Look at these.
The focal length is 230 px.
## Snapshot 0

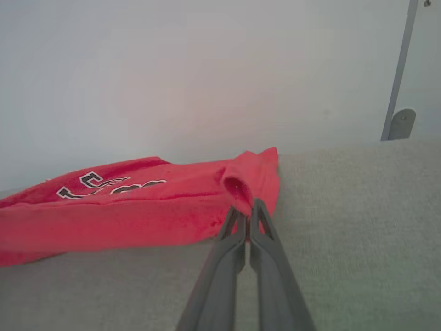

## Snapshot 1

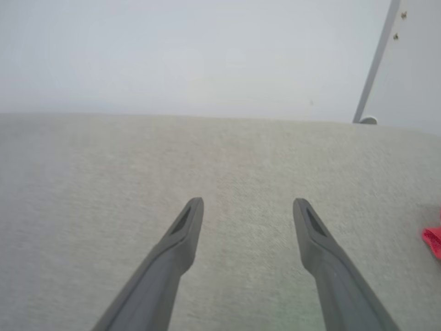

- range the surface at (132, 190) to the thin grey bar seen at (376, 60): 0.481 m
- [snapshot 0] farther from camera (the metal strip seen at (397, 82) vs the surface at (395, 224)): The metal strip seen at (397, 82)
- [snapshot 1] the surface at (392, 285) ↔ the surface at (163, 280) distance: 0.174 m
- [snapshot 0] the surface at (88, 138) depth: 0.507 m
